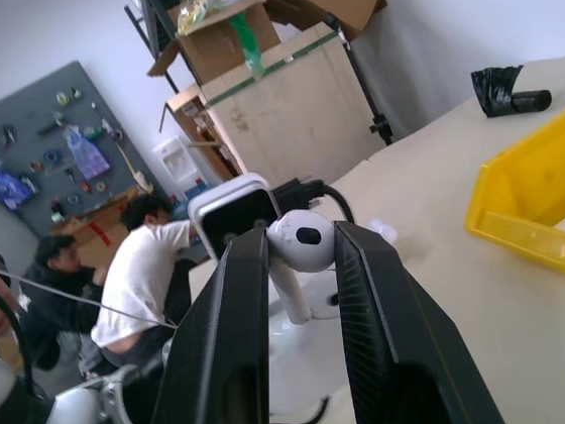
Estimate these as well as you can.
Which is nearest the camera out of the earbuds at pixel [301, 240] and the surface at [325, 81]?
The earbuds at pixel [301, 240].

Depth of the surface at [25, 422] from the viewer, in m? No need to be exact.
Approximately 0.25 m.

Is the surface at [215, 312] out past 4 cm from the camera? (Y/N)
Y.

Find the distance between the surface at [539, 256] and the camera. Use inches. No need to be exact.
Approximately 12 in.

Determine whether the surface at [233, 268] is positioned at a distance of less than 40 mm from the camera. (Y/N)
N.

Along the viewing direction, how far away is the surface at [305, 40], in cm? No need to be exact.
Approximately 101 cm.

